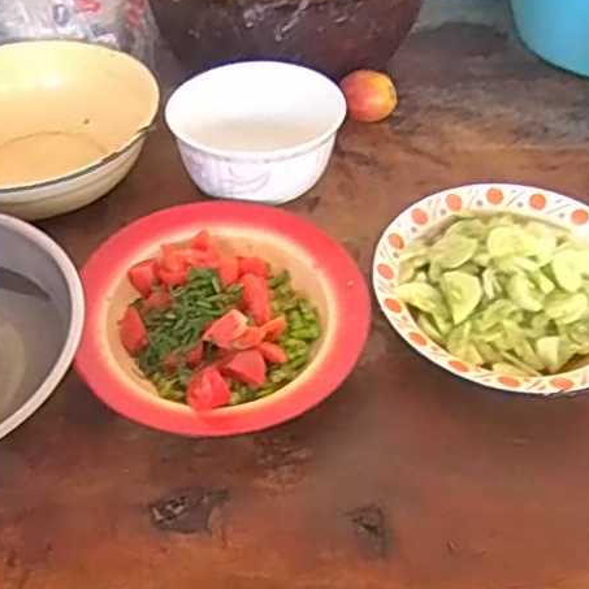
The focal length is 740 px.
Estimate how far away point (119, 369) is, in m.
0.58
